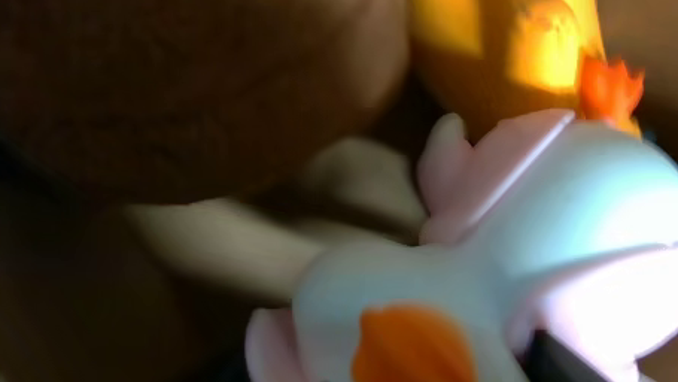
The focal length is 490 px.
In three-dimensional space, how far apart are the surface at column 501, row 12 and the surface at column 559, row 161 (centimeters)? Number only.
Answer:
4.5
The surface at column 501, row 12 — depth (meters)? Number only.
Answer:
0.110
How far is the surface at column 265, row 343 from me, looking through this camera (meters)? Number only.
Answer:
0.075
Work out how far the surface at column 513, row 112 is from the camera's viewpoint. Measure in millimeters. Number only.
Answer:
115
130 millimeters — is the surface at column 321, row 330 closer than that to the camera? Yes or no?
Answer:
yes
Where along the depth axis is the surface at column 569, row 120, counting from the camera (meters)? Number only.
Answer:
0.093
